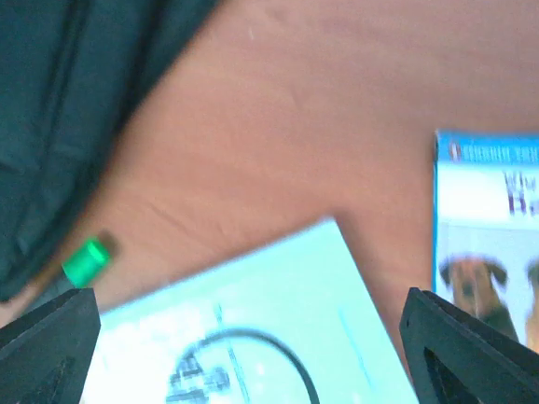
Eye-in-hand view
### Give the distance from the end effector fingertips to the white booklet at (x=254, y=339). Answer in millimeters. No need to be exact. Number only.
174

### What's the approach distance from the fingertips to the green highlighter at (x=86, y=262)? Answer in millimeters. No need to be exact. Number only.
159

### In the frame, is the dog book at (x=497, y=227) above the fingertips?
yes

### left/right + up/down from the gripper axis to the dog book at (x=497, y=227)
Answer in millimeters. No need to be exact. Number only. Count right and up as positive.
[172, -67]

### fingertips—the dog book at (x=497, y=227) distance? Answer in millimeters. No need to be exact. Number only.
234

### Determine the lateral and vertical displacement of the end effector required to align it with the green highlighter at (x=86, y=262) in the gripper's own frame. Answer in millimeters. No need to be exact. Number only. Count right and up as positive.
[-131, -114]

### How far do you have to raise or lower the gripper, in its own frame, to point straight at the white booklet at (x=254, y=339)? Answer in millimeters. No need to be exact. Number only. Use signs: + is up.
-136

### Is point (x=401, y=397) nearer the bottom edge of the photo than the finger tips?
yes

